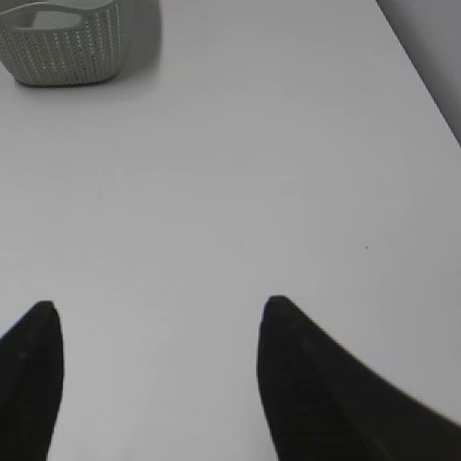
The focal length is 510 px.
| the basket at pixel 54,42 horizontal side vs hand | Left |
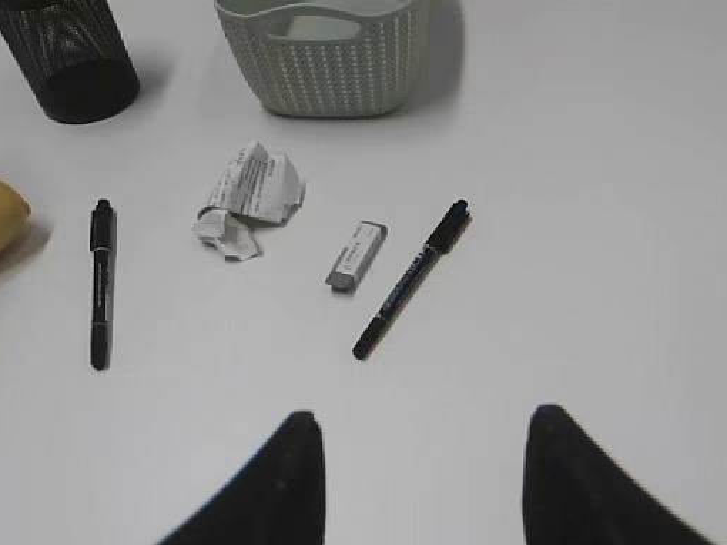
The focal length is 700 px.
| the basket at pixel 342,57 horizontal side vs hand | Left |
